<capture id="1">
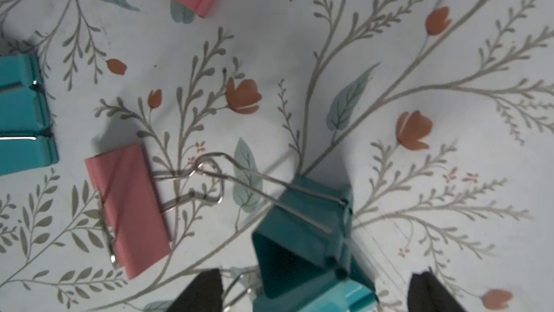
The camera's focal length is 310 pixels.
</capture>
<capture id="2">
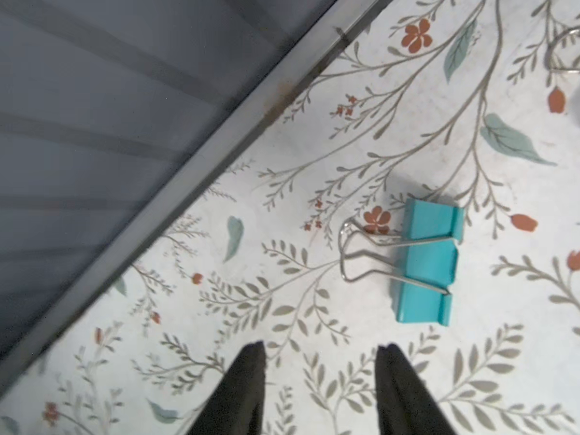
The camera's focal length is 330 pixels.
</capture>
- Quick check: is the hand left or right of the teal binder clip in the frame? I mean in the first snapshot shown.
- right
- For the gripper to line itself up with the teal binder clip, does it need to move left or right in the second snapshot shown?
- right
